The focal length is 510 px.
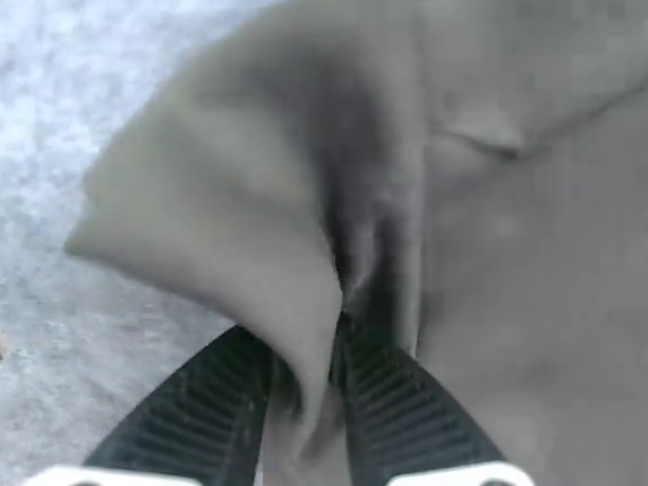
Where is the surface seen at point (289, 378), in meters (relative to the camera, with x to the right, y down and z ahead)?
(-0.009, 0.034, 0.128)

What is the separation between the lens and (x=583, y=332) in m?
0.136

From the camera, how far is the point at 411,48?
10.7 cm

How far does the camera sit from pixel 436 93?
0.365ft

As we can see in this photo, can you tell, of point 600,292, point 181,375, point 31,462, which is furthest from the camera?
point 31,462

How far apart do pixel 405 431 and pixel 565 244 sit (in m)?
0.067

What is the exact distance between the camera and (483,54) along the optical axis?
108 mm

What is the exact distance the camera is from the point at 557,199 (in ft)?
0.401

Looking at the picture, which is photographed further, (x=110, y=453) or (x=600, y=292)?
(x=600, y=292)

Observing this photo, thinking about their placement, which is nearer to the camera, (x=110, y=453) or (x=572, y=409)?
(x=110, y=453)

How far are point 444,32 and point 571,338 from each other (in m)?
0.086

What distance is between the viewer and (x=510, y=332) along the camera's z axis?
0.449ft

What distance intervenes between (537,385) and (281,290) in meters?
0.078

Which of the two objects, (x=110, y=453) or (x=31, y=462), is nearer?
(x=110, y=453)

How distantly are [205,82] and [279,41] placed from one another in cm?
1.8

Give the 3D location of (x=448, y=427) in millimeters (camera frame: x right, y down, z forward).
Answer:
(22, 32, 90)

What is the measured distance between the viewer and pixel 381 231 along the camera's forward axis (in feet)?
0.416

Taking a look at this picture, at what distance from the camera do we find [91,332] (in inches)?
5.79

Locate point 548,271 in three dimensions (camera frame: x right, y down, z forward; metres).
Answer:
(0.057, 0.007, 0.130)

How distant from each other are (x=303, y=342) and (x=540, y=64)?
82mm

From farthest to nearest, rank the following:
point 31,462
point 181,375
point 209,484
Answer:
point 31,462
point 181,375
point 209,484

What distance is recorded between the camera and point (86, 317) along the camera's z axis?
145 mm

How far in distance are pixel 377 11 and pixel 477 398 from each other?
105 millimetres
